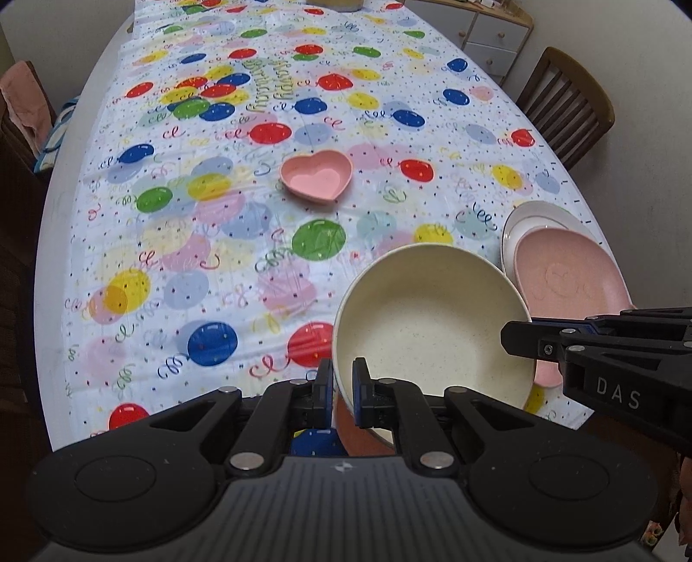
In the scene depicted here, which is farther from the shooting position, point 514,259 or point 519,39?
point 519,39

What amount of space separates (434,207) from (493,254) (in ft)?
0.282

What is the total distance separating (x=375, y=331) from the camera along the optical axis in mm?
177

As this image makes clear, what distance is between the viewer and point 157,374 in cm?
24.2

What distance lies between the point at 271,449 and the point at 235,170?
13.09 inches

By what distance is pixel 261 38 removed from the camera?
458mm

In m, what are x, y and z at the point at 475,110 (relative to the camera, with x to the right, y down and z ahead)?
(0.219, -0.292, 0.441)

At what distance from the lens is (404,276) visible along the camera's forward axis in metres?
0.178

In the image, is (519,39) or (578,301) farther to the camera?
(519,39)

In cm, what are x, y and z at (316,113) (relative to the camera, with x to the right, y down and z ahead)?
(-3.4, -22.7, 37.9)

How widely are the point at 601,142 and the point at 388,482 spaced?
4.111 feet

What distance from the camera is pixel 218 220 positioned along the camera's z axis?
306 mm

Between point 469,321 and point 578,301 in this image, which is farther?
point 578,301

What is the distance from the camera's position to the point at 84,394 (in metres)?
0.221

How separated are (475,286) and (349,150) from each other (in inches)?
9.86

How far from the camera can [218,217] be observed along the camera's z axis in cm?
30.6

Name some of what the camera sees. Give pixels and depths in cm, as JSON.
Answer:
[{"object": "small pink heart-shaped dish", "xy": [315, 174], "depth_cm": 33.1}, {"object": "large cream bowl", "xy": [432, 320], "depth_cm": 18.5}, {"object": "balloon-print tablecloth", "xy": [259, 129], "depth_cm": 36.0}]

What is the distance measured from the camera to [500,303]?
17.3 cm
